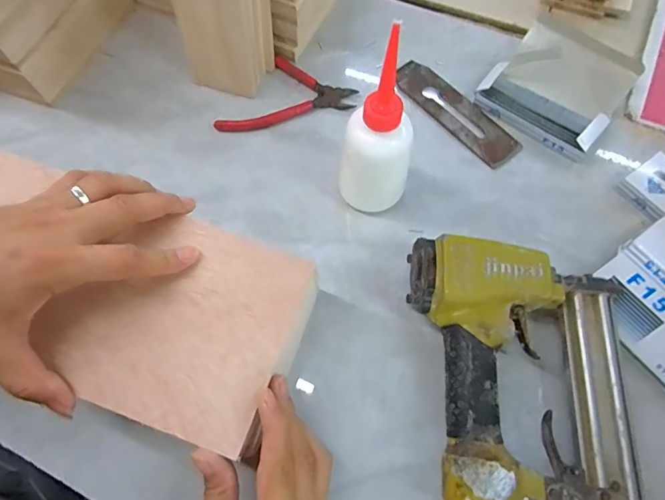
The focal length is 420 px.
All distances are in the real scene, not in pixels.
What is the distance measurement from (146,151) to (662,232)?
0.497 m

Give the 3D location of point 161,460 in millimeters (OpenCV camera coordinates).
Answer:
(-134, 164, 326)

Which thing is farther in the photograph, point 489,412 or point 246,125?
point 246,125

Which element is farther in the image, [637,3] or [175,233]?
[637,3]

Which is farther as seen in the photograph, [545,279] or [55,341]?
[545,279]

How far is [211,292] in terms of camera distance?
294 mm

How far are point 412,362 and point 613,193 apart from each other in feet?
0.856

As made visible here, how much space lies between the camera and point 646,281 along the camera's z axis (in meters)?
0.348

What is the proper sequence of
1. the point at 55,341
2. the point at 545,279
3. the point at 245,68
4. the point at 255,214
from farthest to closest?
the point at 245,68 → the point at 255,214 → the point at 545,279 → the point at 55,341

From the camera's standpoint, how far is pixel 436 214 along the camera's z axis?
0.404 metres

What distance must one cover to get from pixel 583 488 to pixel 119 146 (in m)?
0.504

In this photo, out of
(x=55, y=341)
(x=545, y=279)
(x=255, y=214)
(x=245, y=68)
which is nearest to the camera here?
(x=55, y=341)

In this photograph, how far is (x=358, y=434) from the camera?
0.329 meters

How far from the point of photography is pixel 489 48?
0.484 meters

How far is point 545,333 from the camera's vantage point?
1.166 ft

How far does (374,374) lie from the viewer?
1.140 feet

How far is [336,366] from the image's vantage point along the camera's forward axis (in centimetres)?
35.0

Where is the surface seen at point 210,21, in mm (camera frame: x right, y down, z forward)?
(-120, -225, 412)

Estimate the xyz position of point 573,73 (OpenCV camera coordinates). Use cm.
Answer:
(25.8, -19.0, 44.9)

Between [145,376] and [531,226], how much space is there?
35.4 cm

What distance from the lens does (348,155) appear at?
34.5 centimetres

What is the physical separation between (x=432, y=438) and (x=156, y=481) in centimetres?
21.5

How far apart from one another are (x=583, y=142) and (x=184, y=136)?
0.404m
